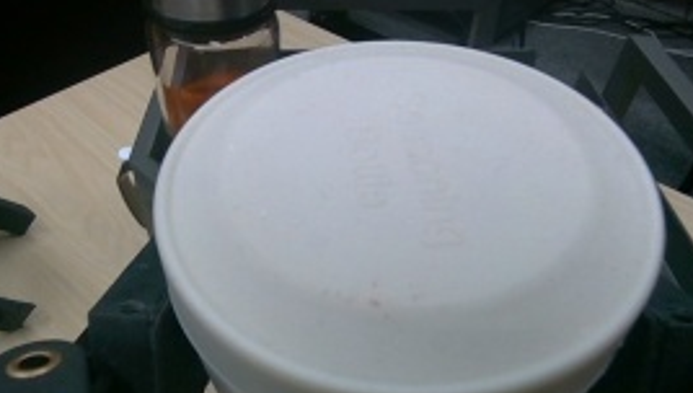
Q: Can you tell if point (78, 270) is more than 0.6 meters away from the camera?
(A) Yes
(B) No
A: B
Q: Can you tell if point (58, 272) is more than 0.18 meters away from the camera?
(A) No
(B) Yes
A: B
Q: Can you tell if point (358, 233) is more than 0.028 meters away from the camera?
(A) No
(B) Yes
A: B
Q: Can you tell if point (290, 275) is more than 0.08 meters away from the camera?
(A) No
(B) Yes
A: A
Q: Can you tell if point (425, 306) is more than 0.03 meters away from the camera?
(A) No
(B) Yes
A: B
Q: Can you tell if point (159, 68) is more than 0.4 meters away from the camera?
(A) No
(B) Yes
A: A
